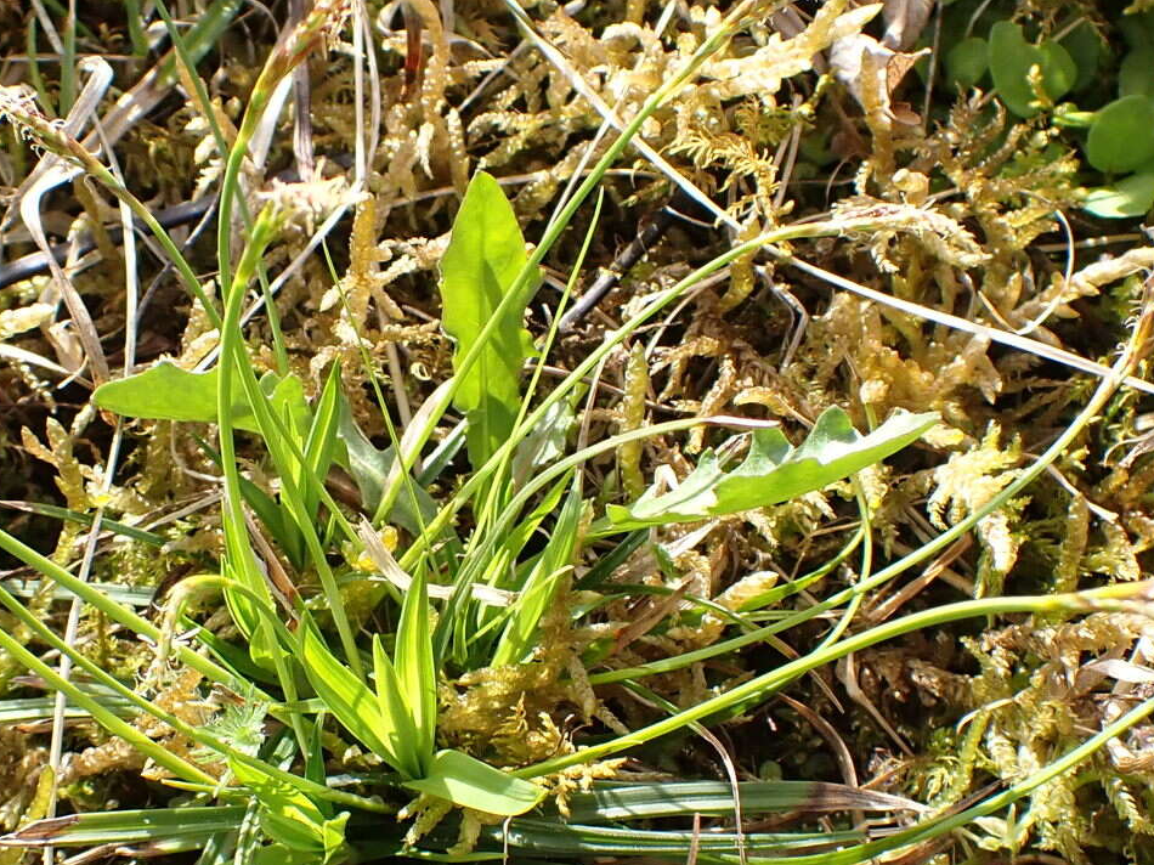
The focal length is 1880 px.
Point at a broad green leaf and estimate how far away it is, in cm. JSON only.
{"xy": [778, 470], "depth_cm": 16.4}
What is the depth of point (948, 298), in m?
0.21
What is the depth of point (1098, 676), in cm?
19.1
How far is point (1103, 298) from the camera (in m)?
0.21
